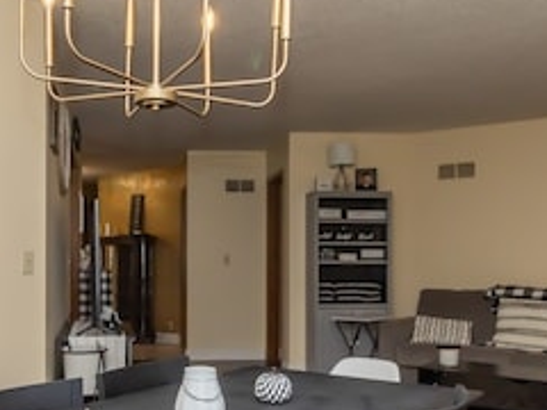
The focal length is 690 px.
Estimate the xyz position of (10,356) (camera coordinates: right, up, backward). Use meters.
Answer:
(-1.16, -0.67, -2.88)

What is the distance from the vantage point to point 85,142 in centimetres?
675

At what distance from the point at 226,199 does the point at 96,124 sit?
1.78 meters

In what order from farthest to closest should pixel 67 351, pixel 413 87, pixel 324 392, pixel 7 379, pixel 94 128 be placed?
pixel 94 128 → pixel 413 87 → pixel 67 351 → pixel 7 379 → pixel 324 392

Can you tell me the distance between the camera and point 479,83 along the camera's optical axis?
190 inches

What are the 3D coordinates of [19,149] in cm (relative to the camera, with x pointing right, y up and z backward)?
(-113, 25, -300)

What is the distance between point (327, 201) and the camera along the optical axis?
6200mm

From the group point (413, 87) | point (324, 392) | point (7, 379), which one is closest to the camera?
point (324, 392)

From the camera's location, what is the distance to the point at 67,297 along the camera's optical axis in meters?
4.64

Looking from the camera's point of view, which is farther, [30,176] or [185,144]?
[185,144]

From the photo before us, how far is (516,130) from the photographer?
618 cm

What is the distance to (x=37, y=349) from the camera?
3021mm

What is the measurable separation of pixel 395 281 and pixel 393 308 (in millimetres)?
256

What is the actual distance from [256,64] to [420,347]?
2.55 meters

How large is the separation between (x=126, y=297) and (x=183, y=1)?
6.13 metres

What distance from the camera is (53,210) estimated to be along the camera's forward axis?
3.62 m

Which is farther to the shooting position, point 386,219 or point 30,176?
point 386,219

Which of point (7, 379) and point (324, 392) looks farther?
point (7, 379)

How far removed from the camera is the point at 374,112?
18.6ft

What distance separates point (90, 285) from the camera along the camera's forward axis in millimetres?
5087

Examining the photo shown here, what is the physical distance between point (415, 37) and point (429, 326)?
265cm

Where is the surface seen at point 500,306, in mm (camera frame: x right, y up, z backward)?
(1735, -818, -5648)

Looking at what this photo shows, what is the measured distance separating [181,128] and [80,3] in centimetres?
307
